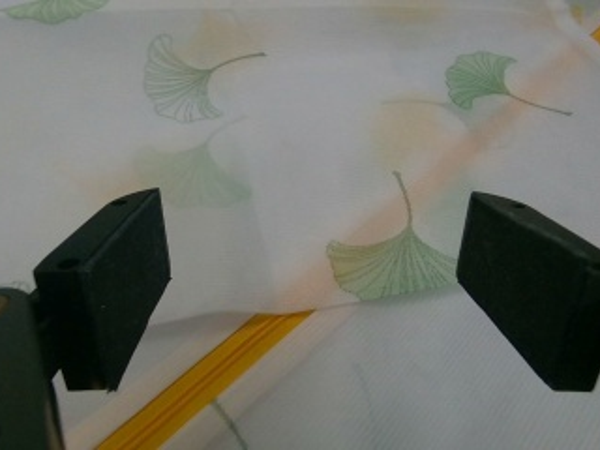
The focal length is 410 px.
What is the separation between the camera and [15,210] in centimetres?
16.1

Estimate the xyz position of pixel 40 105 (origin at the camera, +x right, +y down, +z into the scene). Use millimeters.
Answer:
(-126, -58, 192)

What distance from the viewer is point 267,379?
5.15 inches

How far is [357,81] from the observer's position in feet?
0.681

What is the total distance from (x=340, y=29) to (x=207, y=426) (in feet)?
0.686

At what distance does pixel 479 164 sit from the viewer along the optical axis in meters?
0.181

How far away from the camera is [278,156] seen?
0.596ft

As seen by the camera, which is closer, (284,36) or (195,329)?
(195,329)

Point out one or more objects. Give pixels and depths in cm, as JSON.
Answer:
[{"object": "orange zip strip", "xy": [197, 389], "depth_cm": 12.8}, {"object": "fabric", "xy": [293, 188], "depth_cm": 17.2}]

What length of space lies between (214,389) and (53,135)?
138mm

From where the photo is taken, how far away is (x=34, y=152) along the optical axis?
0.177 metres

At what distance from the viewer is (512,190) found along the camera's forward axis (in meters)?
0.174

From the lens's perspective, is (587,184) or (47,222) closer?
(47,222)

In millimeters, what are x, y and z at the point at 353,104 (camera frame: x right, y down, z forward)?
(26, -59, 199)

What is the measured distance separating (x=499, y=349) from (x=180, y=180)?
137mm

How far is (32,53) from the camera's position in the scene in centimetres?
21.1

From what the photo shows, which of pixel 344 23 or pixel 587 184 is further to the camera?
pixel 344 23

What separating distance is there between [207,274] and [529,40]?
220 millimetres
